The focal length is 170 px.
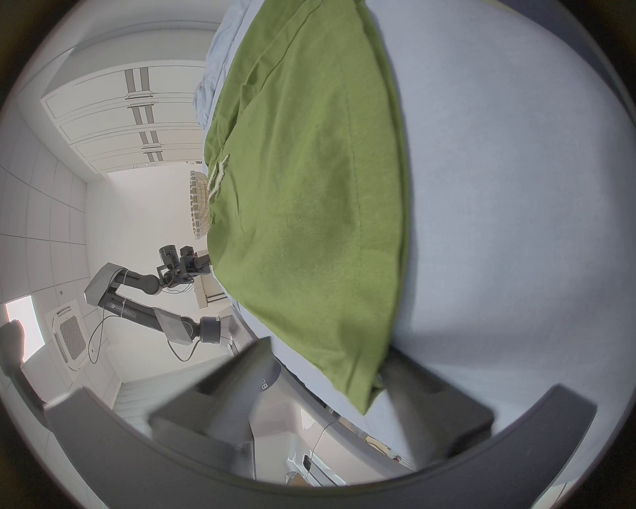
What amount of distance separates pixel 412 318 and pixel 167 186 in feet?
11.094

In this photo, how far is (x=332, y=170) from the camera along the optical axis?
7.6 centimetres

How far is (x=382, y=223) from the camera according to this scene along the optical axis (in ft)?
0.208

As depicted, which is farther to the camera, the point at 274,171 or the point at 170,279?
the point at 170,279

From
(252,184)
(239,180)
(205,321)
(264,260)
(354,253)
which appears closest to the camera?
(354,253)

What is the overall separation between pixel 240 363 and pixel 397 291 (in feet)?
0.246

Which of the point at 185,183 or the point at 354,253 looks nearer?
the point at 354,253

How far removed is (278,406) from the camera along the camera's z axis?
0.176 meters

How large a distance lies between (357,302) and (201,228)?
0.631 m

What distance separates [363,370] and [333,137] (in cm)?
11.4

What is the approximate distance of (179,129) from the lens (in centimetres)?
119.4

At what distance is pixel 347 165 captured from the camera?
0.071m

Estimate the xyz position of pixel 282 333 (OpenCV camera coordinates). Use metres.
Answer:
(-0.028, 0.063, 0.128)

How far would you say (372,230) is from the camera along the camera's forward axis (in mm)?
67

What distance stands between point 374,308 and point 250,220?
0.535ft

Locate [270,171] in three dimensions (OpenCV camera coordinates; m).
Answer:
(-0.036, -0.063, 0.120)

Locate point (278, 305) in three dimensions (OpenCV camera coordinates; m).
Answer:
(-0.032, 0.042, 0.135)

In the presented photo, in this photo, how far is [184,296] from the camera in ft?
8.492

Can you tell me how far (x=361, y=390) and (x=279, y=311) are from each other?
8.6 cm

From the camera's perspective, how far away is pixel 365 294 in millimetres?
73

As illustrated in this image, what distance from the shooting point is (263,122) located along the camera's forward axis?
12.7cm

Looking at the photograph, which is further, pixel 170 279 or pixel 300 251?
pixel 170 279

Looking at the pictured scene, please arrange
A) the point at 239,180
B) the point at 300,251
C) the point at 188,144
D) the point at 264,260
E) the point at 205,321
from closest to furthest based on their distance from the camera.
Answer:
the point at 300,251 < the point at 264,260 < the point at 239,180 < the point at 205,321 < the point at 188,144
